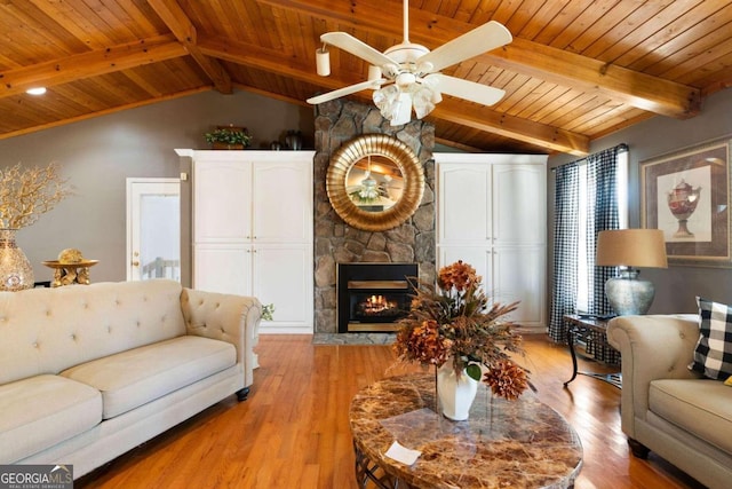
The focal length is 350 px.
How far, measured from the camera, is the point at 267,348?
3949 mm

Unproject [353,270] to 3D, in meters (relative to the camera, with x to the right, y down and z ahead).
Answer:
(-0.15, 0.33, 4.34)

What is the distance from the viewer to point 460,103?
3883 millimetres

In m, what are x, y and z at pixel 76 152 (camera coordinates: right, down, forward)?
(-4.19, -1.32, 5.04)

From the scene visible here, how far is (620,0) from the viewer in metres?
2.07

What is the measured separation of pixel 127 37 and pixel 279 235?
2606 millimetres

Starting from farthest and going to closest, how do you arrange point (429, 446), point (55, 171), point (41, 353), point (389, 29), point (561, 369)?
point (55, 171), point (561, 369), point (389, 29), point (41, 353), point (429, 446)

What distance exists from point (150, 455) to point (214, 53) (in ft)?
12.4

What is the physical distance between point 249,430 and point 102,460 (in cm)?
78

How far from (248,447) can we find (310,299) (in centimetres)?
238

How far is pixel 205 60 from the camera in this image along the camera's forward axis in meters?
4.09

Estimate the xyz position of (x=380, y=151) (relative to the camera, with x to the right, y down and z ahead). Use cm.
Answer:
(18, -115, 430)

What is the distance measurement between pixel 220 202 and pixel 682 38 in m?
4.50

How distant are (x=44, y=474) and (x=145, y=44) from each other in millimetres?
4034

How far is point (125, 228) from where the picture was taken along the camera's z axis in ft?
16.7

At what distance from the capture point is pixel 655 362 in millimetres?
1963

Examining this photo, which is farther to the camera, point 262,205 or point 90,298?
point 262,205

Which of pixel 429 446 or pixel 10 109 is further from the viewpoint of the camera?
pixel 10 109

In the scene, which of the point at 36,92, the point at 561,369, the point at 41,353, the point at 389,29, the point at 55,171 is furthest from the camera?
the point at 55,171

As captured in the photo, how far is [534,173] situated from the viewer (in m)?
4.58

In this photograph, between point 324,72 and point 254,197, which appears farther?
point 254,197

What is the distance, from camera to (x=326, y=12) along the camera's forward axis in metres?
2.59

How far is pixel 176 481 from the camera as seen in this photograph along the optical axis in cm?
179
